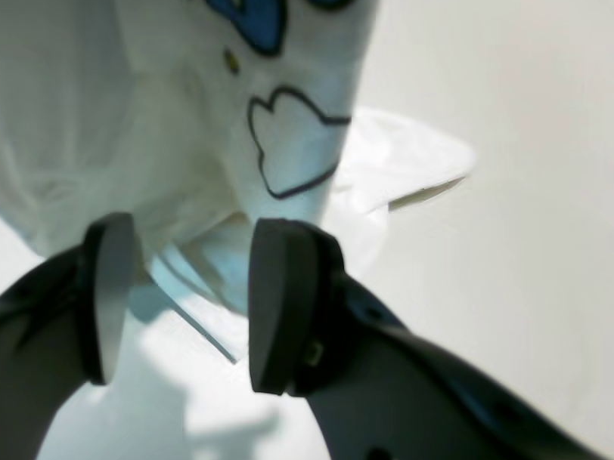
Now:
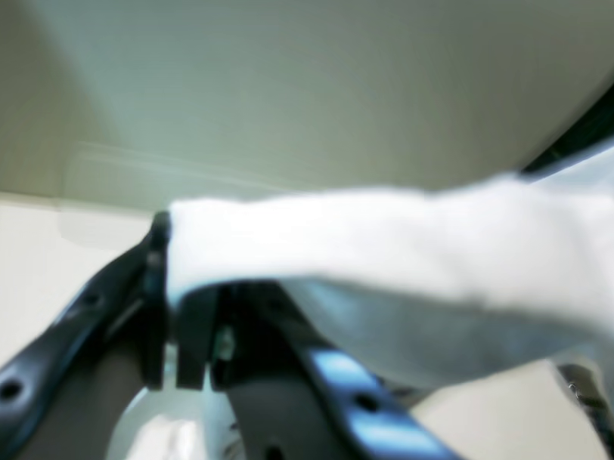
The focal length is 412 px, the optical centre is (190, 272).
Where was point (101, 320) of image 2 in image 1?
on the gripper
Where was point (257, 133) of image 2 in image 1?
out of view
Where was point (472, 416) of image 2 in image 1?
[595, 170]
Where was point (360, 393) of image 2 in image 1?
on the gripper
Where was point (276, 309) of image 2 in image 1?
on the gripper
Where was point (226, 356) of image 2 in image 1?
on the gripper
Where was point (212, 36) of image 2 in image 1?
out of view
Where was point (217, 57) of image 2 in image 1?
out of view
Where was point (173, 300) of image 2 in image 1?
moved
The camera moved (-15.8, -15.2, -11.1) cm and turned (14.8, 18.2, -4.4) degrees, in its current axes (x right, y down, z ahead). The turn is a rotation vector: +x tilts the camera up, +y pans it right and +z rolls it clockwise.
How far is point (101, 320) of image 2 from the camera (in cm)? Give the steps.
Match in image 1: it moves with the camera, so can't triangulate
Depth by eye ≈ 8.1 cm
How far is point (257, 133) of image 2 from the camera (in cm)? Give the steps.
Match in image 1: out of view, so can't triangulate
Depth by eye ≈ 49.4 cm
